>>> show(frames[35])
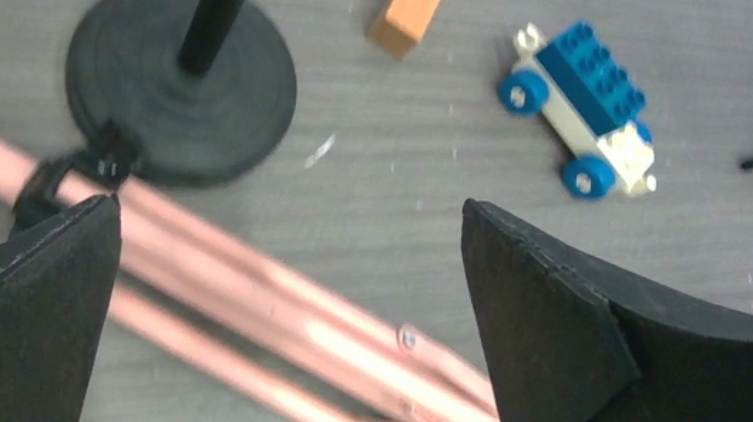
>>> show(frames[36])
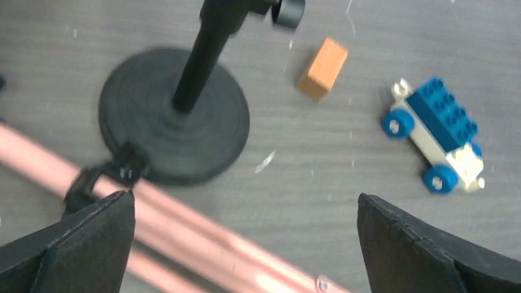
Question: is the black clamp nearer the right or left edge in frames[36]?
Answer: Left.

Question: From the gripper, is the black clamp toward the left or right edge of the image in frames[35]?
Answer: Left.

